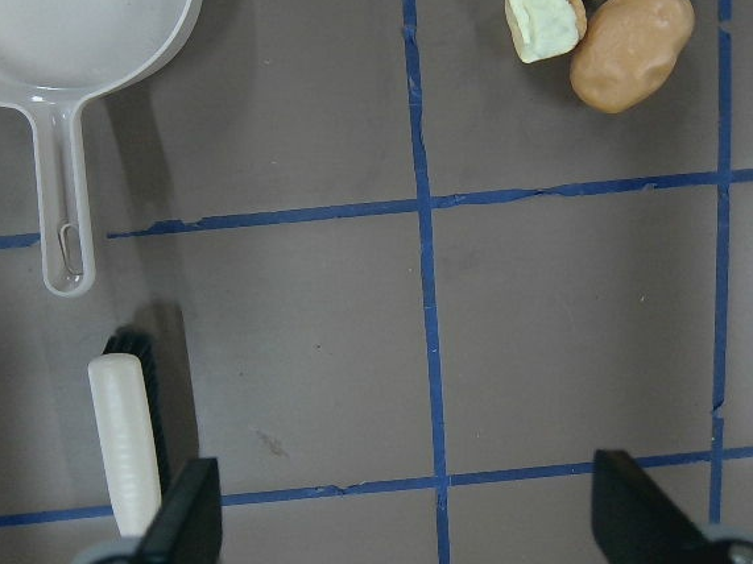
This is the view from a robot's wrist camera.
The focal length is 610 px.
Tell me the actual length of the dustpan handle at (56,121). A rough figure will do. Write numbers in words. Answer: Thirteen centimetres.
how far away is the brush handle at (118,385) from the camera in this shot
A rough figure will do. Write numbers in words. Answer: Forty-five centimetres.
